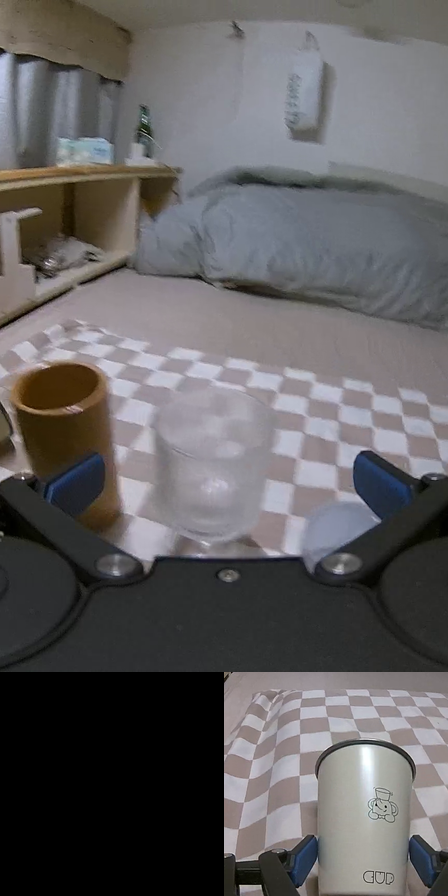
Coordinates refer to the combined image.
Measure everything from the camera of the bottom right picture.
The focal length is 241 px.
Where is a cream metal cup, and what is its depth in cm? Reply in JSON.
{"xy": [364, 823], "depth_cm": 13.1}
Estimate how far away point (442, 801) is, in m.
0.249
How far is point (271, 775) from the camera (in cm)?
27.2
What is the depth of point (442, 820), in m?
0.229
